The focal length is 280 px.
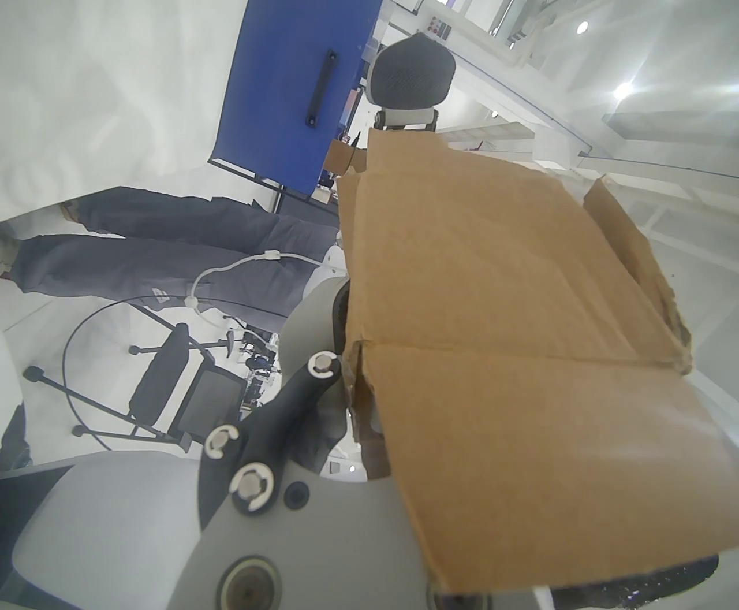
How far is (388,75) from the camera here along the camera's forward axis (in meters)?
0.174

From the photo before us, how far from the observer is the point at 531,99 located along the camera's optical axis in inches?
178.92

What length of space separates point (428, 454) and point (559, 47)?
7101 mm

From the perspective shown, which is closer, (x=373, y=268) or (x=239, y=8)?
(x=373, y=268)

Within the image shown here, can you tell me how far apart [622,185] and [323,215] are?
16.666ft

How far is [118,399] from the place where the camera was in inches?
63.36

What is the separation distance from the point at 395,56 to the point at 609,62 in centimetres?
635.2

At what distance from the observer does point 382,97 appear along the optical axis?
0.601 ft

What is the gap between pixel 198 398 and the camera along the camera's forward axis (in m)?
1.810

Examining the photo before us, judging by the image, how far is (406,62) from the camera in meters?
0.170

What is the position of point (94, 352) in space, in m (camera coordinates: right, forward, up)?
(-1.343, 1.332, -0.240)

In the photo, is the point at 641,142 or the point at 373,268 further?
the point at 641,142

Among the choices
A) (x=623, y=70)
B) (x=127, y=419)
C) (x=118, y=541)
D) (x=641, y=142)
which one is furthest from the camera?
(x=641, y=142)

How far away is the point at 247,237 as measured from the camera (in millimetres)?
920

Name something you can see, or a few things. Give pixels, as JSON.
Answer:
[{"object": "carton", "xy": [496, 301]}]

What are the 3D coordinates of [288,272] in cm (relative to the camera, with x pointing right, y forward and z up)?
(-22.2, 87.2, 10.0)

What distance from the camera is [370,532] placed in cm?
5.4

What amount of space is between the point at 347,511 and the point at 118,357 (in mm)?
2043
